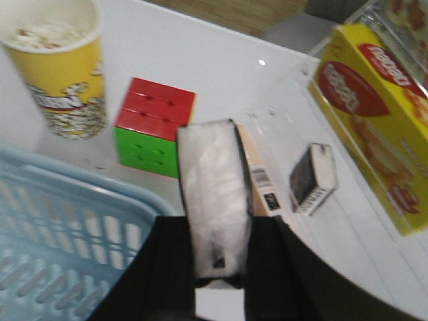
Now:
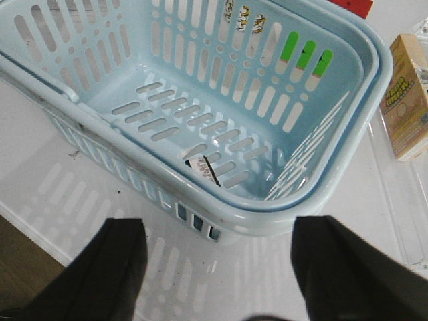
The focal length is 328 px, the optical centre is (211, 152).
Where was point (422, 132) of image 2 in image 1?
hidden
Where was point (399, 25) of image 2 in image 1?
[240, 90]
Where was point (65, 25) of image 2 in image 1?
out of view
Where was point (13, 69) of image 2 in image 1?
out of view
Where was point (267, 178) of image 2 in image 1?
out of view
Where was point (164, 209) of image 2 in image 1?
out of view
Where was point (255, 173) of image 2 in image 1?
out of view
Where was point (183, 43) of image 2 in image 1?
out of view
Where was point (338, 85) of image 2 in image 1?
hidden
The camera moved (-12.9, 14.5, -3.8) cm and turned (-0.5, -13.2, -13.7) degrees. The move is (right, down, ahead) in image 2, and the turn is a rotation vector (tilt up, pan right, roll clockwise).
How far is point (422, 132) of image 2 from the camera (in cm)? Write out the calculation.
Match in image 1: hidden, so can't triangulate
Depth by eye ≈ 40.0 cm
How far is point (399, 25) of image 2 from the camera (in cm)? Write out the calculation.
Match in image 1: (240, 90)
Lens distortion: small
With the camera's turn undone = (240, 90) rotated by (0.5, 13.2, 13.7) degrees = (334, 102)
Disparity in y = 102 − 25 = 77 px
Pixels from centre = 102 − 152 = -50 px
Depth = (focal length × move down − pixels from centre × move ahead) / disparity = (328 × 14.5 − (-50) × (-3.8)) / 77 = (4756 − 190) / 77 = 4566 / 77 = 59.3 cm
